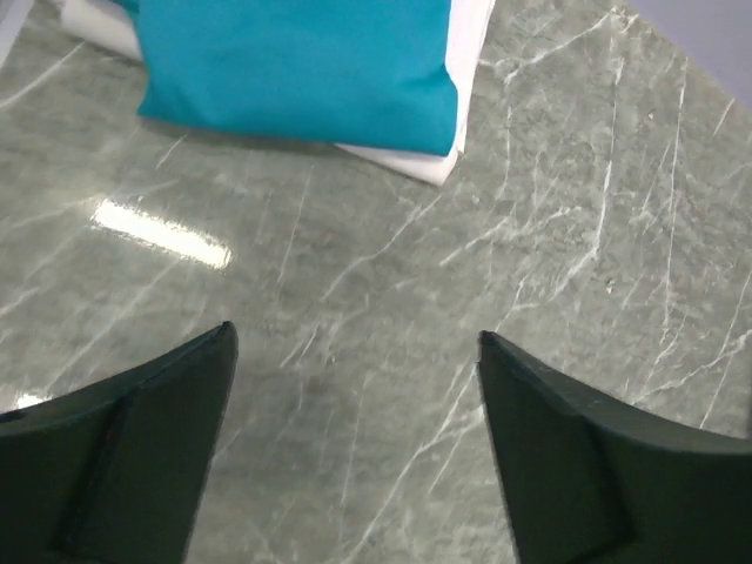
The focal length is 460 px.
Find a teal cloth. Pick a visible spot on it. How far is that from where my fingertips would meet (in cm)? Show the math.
Where the fingertips would meet: pixel (356, 339), depth ≈ 14.9 cm
Teal cloth: pixel (335, 71), depth ≈ 29.2 cm
Ahead = object depth - fingertip depth = 29.2 - 14.9 = 14.3 cm
Right of the fingertips ≈ -1.9 cm
Down from the fingertips ≈ -15.4 cm
Total distance = √(ahead² + right² + down²) = √(14.3² + (-1.9)² + (-15.4)²) = 21.1 cm
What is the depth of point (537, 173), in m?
0.419
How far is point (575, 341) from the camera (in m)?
0.434
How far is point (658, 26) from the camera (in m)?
0.487
